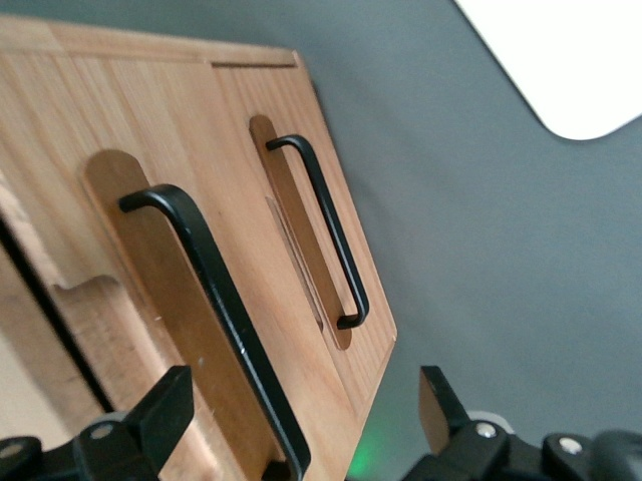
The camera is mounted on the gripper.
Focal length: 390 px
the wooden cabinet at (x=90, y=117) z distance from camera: 166 millimeters
